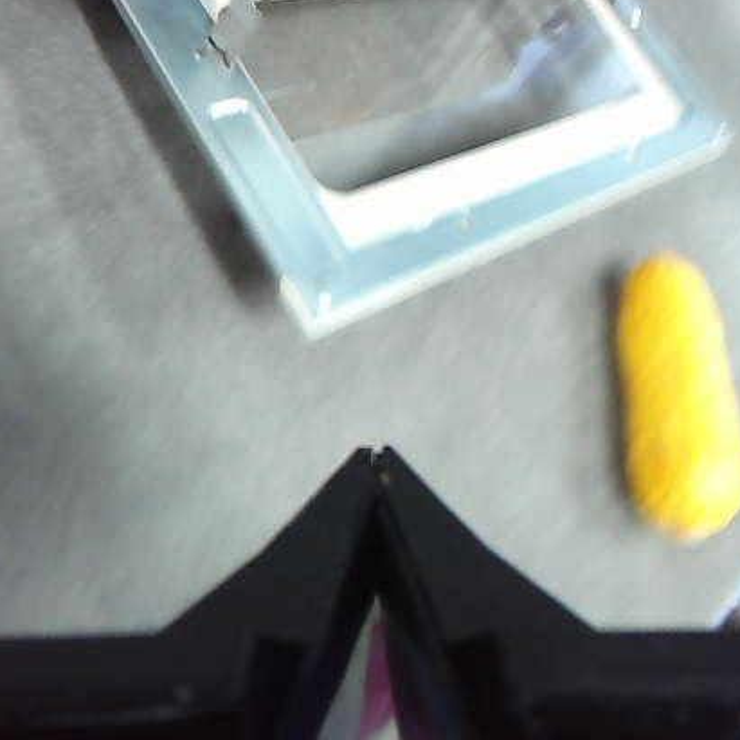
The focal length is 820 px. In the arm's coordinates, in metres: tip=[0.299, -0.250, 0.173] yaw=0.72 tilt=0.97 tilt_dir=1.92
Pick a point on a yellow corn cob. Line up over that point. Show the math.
Yellow corn cob: pixel (690, 461)
Spot straight below the gripper: (131, 642)
Error right in the image: about 0.212 m
Error up in the image: about 0.078 m
Image right, in the arm's axes = (cos(yaw), sin(yaw)) = (cos(0.72), sin(0.72)) = (0.752, 0.659)
Image up, in the arm's axes = (-sin(yaw), cos(yaw)) = (-0.659, 0.752)
Move = error right * image right + error up * image up = 0.212 * (0.752, 0.659) + 0.078 * (-0.659, 0.752) = (0.108, 0.198) m
Target = tip + move = (0.299, -0.250) + (0.108, 0.198) = (0.407, -0.052) m
Distance to move = sqrt(0.108^2 + 0.198^2) = 0.226 m
Lined up before moving (within 0.02 m)? 0.226 >= 0.02, so no
